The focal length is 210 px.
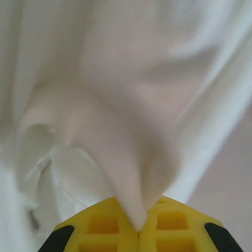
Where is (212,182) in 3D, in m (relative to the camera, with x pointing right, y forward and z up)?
(0.157, 0.364, -0.102)

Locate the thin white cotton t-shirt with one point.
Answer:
(125, 79)

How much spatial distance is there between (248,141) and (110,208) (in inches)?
18.61

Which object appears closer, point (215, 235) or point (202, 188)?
point (215, 235)

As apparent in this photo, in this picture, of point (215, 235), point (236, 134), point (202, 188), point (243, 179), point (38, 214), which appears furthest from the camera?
point (236, 134)

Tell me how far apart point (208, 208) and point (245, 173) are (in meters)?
0.13

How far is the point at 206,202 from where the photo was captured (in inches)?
13.32

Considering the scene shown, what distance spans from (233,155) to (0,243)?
0.41 meters

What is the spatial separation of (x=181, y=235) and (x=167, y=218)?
0.01 m

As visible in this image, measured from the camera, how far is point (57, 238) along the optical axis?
0.06 meters

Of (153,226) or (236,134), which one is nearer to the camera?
(153,226)

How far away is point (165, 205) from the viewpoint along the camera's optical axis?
7.6 centimetres

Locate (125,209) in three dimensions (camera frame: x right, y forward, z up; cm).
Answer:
(0.0, 7.4, -3.0)

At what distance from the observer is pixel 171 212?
0.236 ft

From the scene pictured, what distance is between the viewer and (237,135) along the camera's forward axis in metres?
0.45

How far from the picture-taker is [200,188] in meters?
0.35

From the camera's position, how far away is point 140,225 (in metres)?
0.06

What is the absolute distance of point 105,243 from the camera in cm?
6.0
